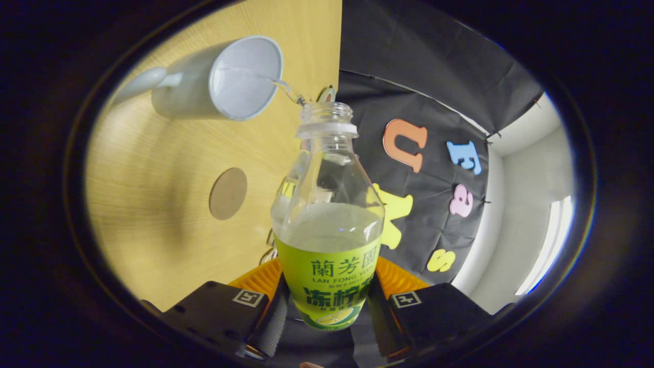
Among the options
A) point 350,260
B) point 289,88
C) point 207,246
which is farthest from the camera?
point 289,88

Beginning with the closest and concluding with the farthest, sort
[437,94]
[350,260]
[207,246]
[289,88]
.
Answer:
[350,260] < [207,246] < [289,88] < [437,94]

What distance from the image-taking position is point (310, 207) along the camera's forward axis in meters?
0.08

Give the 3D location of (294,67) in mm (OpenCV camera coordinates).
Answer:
(-98, -358, 306)

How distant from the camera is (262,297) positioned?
0.221 feet

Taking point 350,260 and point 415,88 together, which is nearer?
point 350,260

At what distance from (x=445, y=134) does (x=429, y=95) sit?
1.118 feet

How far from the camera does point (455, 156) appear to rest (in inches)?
34.13

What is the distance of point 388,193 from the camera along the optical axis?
32.49 inches

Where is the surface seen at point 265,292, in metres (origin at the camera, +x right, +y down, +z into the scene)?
(-0.042, 0.078, 0.078)

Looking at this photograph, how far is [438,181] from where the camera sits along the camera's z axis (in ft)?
2.80

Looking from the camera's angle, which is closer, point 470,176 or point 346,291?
point 346,291

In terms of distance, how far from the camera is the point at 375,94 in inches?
32.65

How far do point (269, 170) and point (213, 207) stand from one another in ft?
0.86

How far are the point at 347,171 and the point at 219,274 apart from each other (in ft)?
1.60

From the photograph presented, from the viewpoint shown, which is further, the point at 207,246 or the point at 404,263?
the point at 404,263

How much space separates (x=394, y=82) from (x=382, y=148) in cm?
58.5

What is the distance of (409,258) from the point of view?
0.82 metres

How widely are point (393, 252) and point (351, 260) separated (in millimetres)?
897

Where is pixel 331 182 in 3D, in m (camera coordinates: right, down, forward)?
(0.000, -0.003, 0.086)

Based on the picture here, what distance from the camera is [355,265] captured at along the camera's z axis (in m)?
0.08

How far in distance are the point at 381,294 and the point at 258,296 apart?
75 millimetres

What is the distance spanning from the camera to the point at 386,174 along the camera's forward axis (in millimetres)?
828
